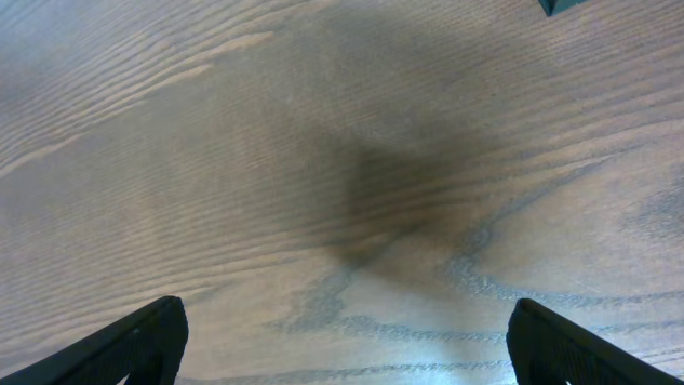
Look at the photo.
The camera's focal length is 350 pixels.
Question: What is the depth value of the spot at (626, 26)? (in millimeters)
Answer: 200 millimeters

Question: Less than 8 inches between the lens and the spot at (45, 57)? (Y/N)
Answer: N

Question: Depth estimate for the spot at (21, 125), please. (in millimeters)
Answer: 368 millimeters

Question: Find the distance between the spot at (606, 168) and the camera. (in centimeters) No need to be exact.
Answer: 19 centimeters

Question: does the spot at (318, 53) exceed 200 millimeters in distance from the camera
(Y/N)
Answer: Y

